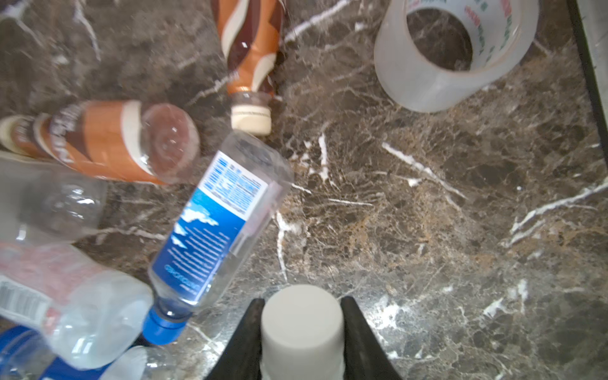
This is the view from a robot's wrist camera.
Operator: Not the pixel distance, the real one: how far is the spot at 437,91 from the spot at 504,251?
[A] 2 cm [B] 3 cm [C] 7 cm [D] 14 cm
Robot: [D] 14 cm
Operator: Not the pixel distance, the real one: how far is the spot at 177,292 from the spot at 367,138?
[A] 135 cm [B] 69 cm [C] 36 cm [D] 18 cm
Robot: [D] 18 cm
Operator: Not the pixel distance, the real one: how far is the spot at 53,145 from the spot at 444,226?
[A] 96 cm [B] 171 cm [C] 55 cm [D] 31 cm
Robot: [D] 31 cm
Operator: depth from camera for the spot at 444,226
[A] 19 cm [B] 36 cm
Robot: [A] 19 cm
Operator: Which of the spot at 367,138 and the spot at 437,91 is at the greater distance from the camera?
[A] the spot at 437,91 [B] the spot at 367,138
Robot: [B] the spot at 367,138
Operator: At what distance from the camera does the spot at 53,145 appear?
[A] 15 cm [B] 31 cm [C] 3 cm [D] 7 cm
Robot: [A] 15 cm
